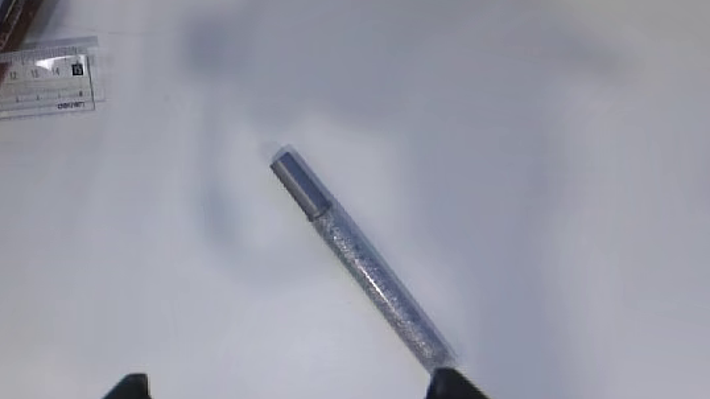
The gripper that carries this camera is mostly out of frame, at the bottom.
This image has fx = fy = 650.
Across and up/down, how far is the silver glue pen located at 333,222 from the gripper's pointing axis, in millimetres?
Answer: 26mm to the right and 37mm down
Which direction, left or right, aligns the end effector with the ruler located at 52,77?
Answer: left
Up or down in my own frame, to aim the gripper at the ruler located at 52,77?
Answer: up
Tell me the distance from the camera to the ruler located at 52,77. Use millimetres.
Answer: approx. 308mm
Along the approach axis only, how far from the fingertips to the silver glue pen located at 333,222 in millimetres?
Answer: approx. 178mm
